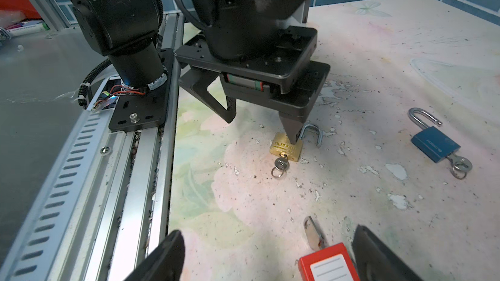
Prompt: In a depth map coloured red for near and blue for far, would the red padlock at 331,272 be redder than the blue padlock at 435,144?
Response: yes

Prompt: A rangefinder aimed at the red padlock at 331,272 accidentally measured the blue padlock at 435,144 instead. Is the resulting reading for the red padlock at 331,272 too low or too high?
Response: too high

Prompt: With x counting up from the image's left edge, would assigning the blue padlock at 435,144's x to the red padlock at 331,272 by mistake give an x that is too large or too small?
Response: too large

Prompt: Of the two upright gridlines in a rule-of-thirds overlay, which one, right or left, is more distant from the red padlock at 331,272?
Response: left

